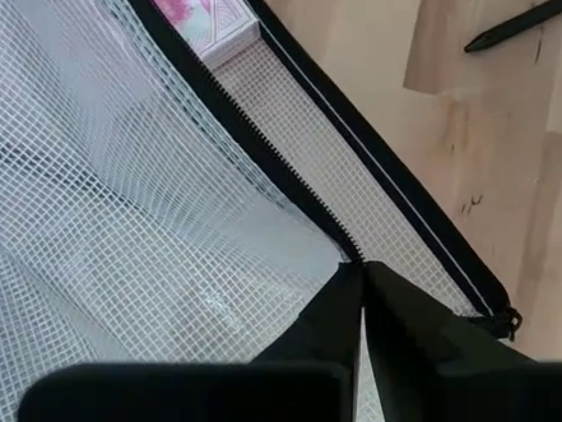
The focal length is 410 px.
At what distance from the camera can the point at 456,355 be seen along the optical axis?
5.7cm

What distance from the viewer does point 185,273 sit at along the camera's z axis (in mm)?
236

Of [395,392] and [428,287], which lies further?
[428,287]

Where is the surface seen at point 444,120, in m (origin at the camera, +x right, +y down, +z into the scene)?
(0.093, -0.052, 0.226)

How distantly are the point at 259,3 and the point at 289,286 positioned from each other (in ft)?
0.523

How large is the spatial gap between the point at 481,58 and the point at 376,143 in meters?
0.081

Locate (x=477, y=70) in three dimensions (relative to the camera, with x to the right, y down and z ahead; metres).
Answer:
(0.113, -0.081, 0.227)

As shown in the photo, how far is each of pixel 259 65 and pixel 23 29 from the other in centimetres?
13.1

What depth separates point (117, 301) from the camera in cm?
23.2

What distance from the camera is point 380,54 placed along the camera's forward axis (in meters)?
0.230

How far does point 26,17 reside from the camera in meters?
0.244

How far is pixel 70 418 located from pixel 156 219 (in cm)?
21.1

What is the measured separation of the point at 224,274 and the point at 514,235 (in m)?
0.165

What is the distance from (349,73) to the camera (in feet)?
0.755

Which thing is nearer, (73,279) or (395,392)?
(395,392)

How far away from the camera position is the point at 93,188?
9.51 inches

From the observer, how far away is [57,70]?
24.3 centimetres

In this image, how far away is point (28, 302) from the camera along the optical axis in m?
0.232

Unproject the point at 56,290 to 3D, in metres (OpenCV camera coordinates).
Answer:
(-0.118, 0.042, 0.233)

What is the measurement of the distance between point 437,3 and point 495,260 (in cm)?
15.2
